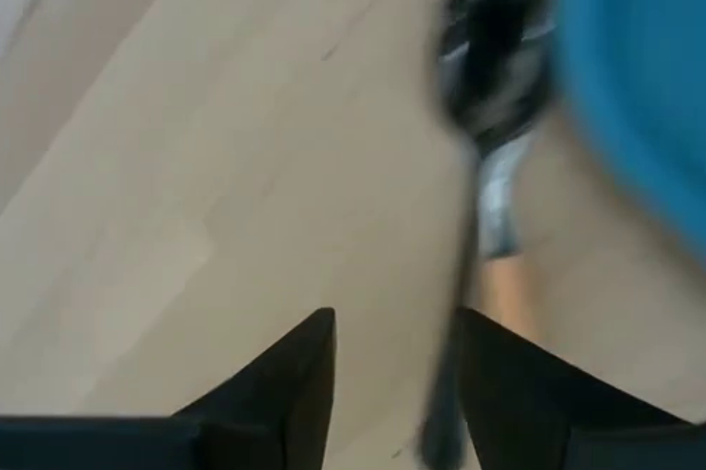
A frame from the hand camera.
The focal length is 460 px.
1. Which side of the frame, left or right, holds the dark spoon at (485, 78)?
right
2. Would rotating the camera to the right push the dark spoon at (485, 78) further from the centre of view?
no
